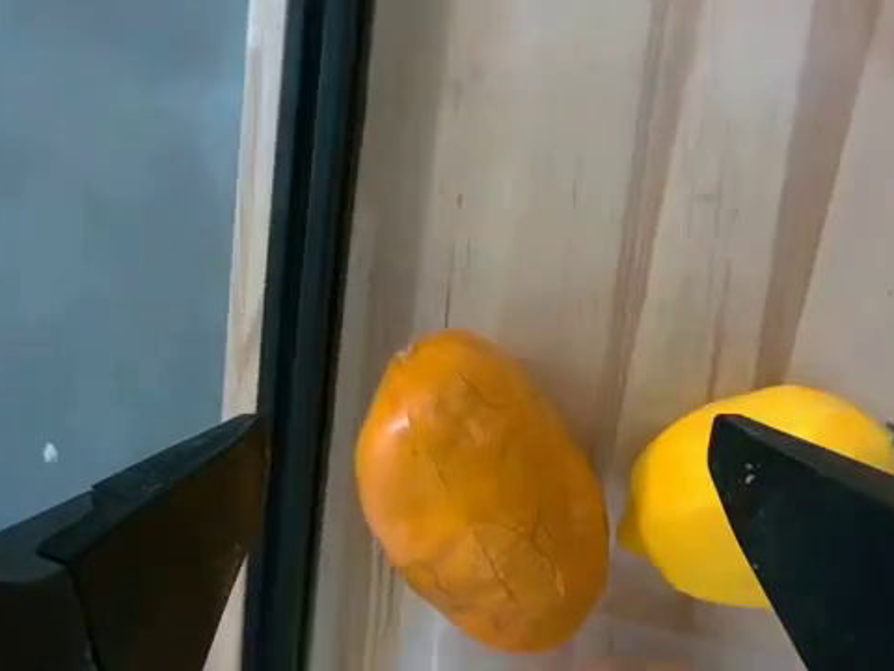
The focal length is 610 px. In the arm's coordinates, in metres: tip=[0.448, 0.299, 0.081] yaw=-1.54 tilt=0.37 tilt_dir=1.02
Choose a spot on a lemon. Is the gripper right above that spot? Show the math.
Lemon: pixel (675, 530)
Spot straight below the gripper: (534, 396)
Error right in the picture ≈ 0.034 m
Error up in the picture ≈ -0.032 m
Picture right, in the arm's axes = (cos(yaw), sin(yaw)) = (cos(-1.54), sin(-1.54)) = (0.031, -1.000)
Picture up, in the arm's axes = (-sin(yaw), cos(yaw)) = (1.000, 0.031)
Move = error right × picture right + error up × picture up = 0.034 × (0.031, -1.000) + (-0.032) × (1.000, 0.031) = (-0.031, -0.035) m
New position = tip + move = (0.448, 0.299) + (-0.031, -0.035) = (0.417, 0.264) m
Distance to move = √((-0.031)² + (-0.035)²) = 0.047 m
Lined up (within 0.02 m)? 0.047 ≥ 0.02, so no
